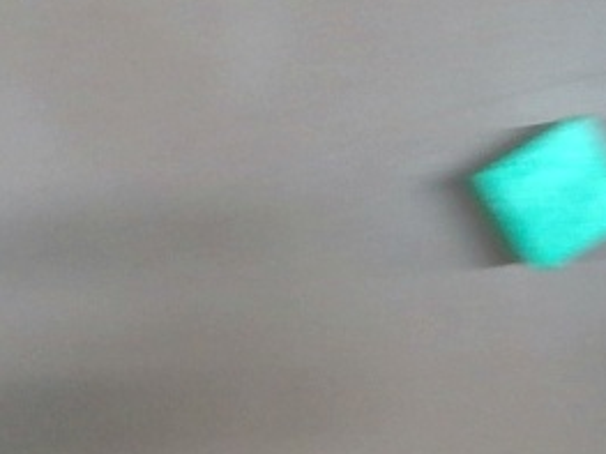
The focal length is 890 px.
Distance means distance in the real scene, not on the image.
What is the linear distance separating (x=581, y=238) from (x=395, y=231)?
0.09 meters

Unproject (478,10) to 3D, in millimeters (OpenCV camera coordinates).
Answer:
(81, -101, 418)

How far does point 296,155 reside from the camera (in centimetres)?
42.5

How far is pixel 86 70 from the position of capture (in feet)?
1.40

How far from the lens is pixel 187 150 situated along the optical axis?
427 millimetres

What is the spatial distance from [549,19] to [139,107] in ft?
0.65

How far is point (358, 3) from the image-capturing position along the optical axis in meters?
0.42

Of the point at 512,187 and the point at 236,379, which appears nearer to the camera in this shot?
the point at 512,187

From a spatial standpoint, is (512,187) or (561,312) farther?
(561,312)

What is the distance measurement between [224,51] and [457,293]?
15.9cm

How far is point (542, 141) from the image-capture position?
1.225ft

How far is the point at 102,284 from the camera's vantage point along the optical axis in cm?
43.2

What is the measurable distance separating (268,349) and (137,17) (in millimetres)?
170

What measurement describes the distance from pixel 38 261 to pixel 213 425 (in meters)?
0.12

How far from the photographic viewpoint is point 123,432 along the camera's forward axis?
43.6 centimetres

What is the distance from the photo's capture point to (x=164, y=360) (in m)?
0.43

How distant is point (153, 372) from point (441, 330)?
0.14 metres

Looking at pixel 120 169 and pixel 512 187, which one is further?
pixel 120 169

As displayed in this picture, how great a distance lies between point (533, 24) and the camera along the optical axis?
0.42 metres

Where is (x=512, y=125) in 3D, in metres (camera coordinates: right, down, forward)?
(0.098, -0.047, 0.420)

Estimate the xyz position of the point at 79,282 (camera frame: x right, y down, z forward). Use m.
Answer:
(-0.109, 0.027, 0.433)
